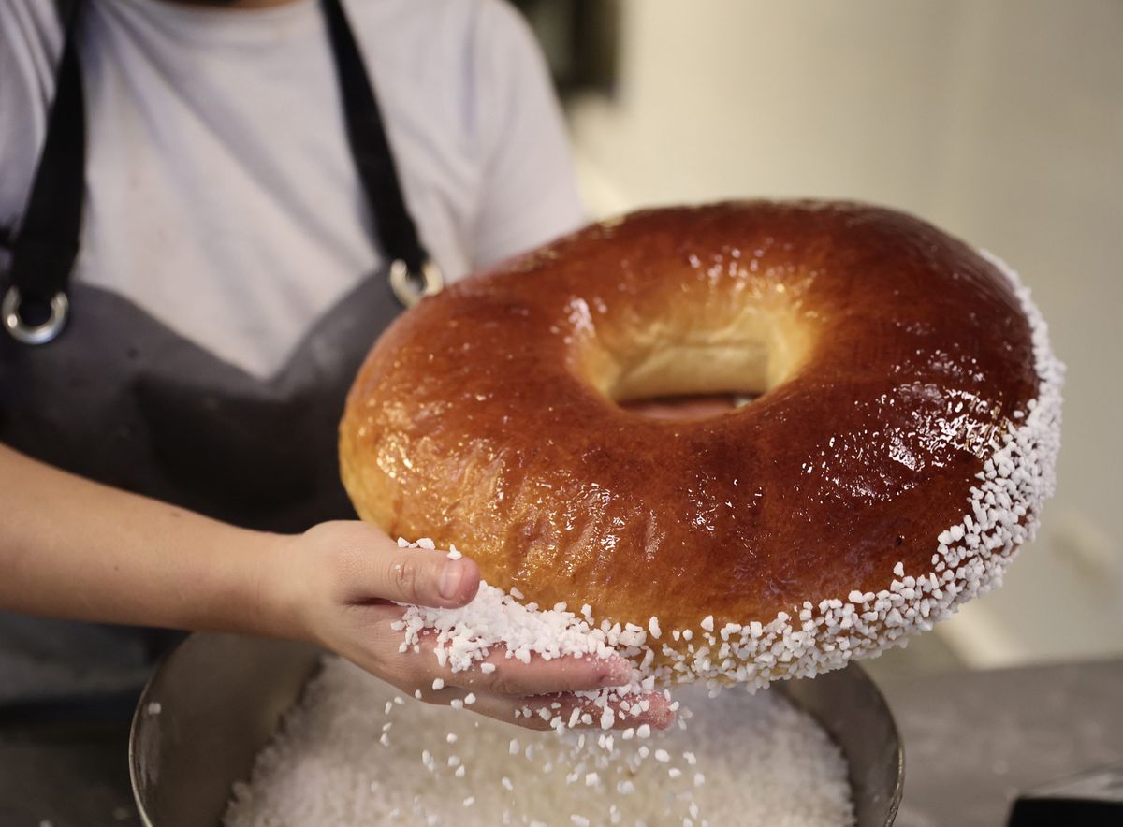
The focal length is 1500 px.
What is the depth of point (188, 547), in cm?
67.5
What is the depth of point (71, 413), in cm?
82.2
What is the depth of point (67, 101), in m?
0.82
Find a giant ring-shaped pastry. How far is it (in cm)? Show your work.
Position in the image: (739, 488)
Edges: (346, 432), (1059, 421)
Apparent size = √((1059 − 346)² + (432 − 421)²) = 713 px
Actual size ≈ 30.0 cm
Depth = focal length × actual size ÷ apparent size = 1500 × 30.0 ÷ 713 = 63.1 cm
